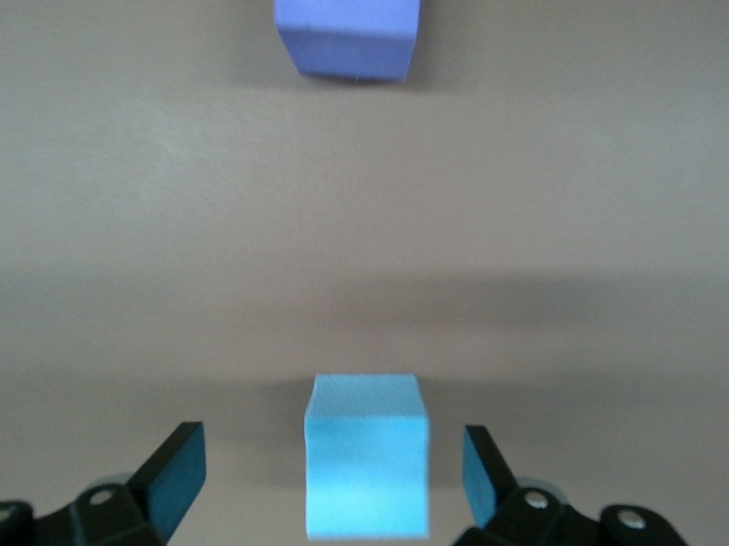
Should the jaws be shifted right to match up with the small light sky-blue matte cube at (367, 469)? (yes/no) yes
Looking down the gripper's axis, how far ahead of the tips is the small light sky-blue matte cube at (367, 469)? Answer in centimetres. approx. 4.2 cm
